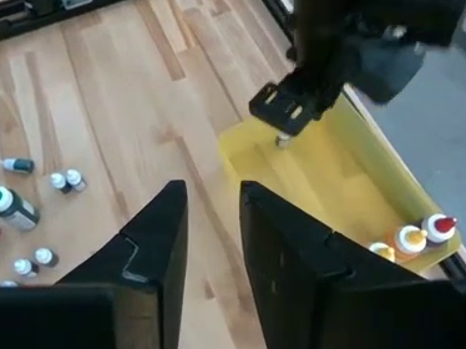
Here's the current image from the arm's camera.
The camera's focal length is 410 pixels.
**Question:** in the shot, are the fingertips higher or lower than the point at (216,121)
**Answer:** Lower

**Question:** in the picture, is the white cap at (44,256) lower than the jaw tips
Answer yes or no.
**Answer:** Yes

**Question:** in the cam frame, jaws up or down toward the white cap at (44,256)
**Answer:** Down

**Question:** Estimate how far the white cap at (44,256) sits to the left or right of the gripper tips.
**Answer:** Left: 18 cm

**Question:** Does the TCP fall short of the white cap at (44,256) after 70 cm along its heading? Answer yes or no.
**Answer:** No

